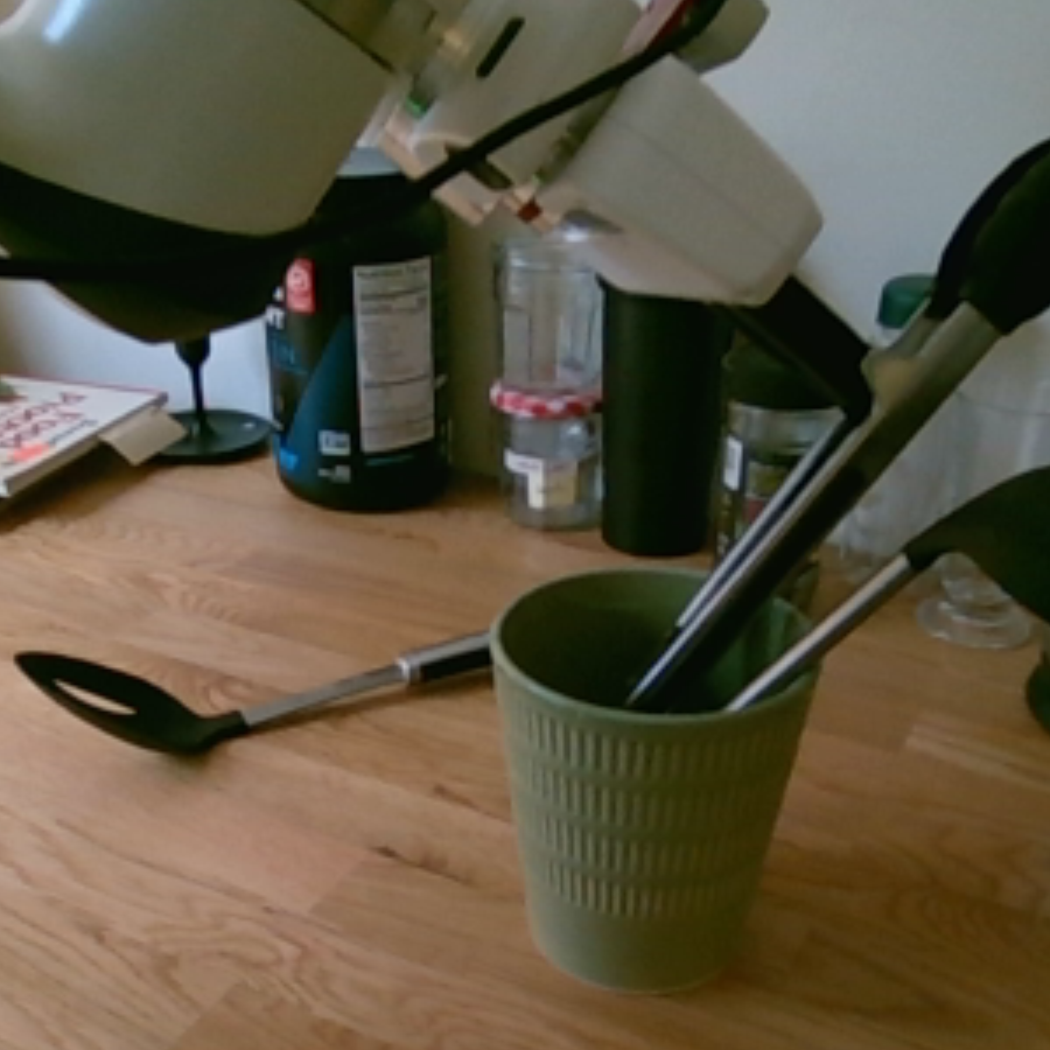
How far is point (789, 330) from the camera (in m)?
0.508
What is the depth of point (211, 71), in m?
0.358
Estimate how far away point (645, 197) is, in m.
0.410
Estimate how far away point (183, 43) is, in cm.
35.4
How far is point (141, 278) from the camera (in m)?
0.380
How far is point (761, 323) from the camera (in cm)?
50.4
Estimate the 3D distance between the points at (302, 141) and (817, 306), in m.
0.214
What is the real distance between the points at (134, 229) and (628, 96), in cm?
15.1
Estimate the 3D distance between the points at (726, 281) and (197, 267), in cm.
15.8
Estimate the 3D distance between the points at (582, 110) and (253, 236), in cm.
10.8
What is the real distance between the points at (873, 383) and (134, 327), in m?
0.281
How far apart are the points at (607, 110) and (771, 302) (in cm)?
11.7
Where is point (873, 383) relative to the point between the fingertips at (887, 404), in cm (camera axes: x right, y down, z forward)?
-0.9, -0.5, -1.3
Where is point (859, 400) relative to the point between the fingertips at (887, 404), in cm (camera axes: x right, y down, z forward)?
-1.4, 0.1, -1.1
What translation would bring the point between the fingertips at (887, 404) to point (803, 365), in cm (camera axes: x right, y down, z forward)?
-3.8, -0.9, -2.4
